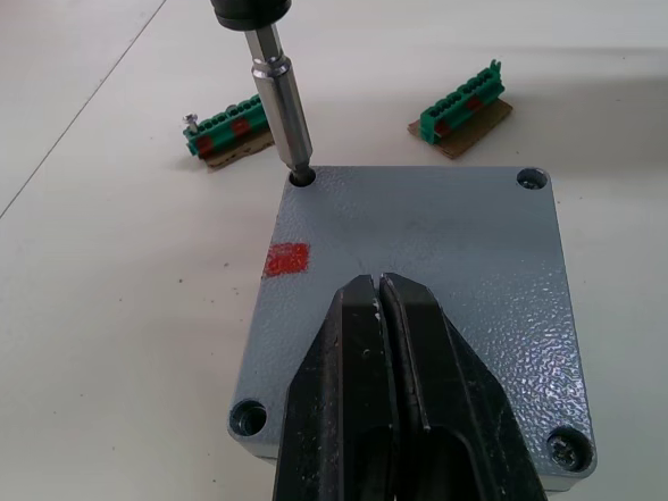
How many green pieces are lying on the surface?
Two green pieces
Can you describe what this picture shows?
A metal driver tool reaches into a corner hole of a grey square box with a red mark on it, with black gripper fingers in front and two green pieces behind on a whitish surface.
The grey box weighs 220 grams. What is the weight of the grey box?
The grey box weighs 220 grams.
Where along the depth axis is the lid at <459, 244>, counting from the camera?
Approx. 111 mm
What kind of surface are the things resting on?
A plain, whitish flat surface
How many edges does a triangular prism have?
Nine edges
